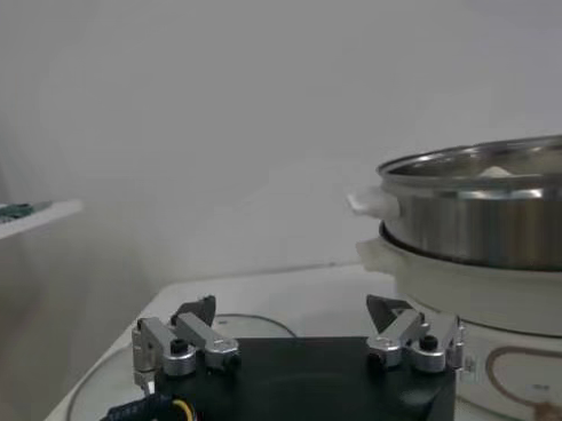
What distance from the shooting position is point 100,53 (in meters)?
0.692

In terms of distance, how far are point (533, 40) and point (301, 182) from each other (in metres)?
0.461

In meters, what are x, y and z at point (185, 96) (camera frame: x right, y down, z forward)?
(-0.179, -0.213, 0.702)

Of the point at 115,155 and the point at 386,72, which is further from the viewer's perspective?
the point at 115,155

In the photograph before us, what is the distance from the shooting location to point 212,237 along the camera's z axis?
764 millimetres

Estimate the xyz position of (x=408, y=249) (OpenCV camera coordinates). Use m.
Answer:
(0.120, 0.037, 0.356)

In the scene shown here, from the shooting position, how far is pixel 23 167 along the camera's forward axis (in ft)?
2.466

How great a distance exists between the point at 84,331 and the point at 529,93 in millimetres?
1015

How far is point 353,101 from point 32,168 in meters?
0.651

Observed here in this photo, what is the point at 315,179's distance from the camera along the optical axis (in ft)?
2.379

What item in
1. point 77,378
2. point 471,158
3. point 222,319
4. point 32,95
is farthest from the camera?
point 77,378

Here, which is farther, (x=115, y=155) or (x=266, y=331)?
(x=115, y=155)

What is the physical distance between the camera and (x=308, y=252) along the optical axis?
76.1 centimetres

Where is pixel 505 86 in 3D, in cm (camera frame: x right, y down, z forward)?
(39.2, -21.7, 66.2)

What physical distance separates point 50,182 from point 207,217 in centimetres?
33.2

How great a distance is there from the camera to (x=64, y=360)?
856 mm

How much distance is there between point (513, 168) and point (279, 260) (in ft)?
1.440

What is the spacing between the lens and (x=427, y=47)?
0.658 m

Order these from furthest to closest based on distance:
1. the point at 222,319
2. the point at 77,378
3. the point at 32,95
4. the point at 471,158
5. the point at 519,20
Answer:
the point at 77,378
the point at 32,95
the point at 519,20
the point at 222,319
the point at 471,158

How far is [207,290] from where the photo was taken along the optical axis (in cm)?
72.6

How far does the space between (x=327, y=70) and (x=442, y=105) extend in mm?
215

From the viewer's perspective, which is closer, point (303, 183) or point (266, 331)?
point (266, 331)

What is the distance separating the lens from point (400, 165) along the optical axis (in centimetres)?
47.3
